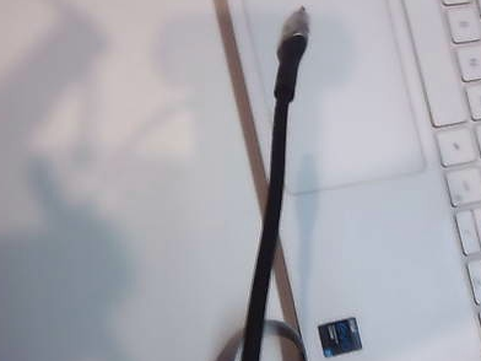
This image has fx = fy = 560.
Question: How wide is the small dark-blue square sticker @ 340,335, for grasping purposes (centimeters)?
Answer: 1.8 cm

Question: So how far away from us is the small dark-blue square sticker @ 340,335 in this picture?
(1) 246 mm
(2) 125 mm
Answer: 1

